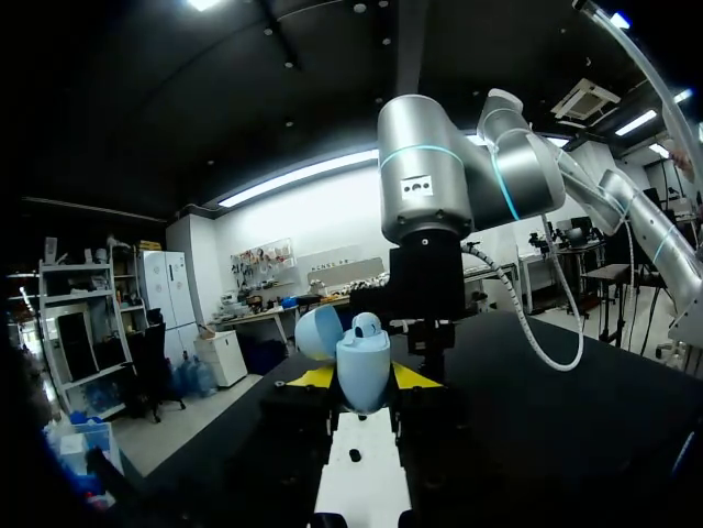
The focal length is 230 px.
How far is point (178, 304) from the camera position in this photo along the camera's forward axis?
2.46 meters

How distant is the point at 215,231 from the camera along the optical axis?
346.1 centimetres

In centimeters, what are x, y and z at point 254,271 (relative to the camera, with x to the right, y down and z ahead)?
(-176.2, -9.0, 330.5)

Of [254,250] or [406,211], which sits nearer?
[406,211]

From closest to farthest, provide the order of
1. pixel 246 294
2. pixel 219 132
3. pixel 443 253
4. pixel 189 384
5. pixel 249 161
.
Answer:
pixel 443 253
pixel 189 384
pixel 219 132
pixel 249 161
pixel 246 294

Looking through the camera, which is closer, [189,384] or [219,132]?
[189,384]

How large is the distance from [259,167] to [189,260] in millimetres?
1782

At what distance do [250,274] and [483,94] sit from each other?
182.80 inches

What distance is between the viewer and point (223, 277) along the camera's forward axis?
3.39m

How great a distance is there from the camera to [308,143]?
9.192 feet

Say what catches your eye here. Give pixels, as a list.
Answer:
- case [363,369]

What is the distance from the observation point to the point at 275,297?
3.24 m

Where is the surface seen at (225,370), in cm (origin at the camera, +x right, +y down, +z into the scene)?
(-162.0, 106.2, 213.3)

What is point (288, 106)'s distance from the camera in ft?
7.50

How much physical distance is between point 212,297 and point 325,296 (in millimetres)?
1953

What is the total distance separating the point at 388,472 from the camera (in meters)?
0.16

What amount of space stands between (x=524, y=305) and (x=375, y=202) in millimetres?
2549

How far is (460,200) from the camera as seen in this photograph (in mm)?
190
